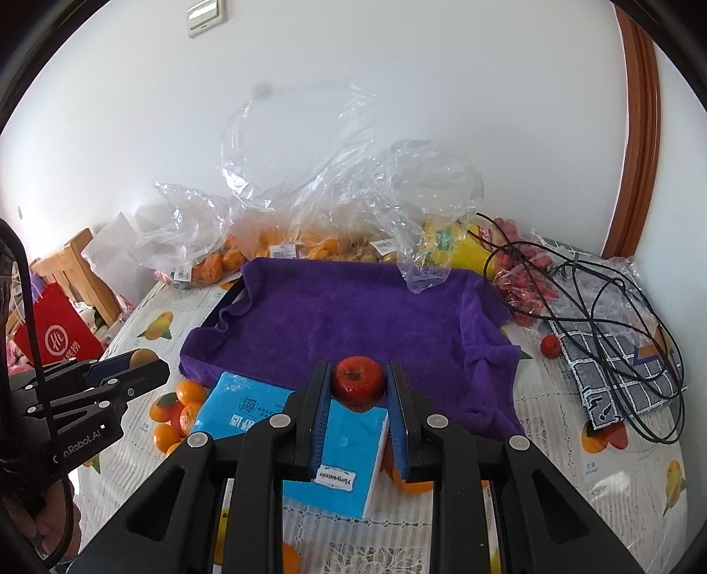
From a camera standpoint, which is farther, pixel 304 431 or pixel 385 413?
pixel 385 413

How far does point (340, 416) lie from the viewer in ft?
0.605

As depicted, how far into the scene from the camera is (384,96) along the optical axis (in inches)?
13.21

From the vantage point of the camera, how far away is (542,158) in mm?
344

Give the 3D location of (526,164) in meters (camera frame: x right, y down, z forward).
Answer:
(0.289, -0.236, 0.360)

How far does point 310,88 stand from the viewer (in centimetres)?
25.2

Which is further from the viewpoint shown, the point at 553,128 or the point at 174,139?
the point at 174,139

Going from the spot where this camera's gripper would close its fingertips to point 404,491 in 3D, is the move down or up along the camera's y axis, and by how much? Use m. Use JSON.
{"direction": "down", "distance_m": 0.122}

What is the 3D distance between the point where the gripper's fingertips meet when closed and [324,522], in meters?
0.152

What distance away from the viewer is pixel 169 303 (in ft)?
1.316

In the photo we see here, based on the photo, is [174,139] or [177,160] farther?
[177,160]

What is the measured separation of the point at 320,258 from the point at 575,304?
0.368 m

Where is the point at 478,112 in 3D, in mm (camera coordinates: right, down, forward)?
(190, -298, 325)

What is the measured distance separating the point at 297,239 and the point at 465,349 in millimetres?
275

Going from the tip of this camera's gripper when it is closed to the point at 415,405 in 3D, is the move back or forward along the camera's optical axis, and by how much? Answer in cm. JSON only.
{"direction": "back", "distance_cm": 4.6}

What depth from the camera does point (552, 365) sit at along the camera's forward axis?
0.255 m

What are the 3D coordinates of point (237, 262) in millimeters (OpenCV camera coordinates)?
(-215, -67, 446)

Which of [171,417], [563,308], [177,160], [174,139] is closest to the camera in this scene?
[171,417]

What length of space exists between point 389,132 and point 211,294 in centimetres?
39.3

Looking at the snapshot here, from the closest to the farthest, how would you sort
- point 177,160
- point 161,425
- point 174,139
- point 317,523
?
point 317,523
point 161,425
point 174,139
point 177,160

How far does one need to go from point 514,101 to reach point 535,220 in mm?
226

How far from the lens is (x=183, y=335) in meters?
0.340

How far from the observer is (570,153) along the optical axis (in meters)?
0.320

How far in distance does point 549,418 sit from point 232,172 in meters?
0.394

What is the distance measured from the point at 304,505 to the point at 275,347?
185 mm

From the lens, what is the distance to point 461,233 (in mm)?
326

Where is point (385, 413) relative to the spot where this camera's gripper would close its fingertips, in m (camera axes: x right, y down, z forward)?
(0.019, 0.046, 0.059)
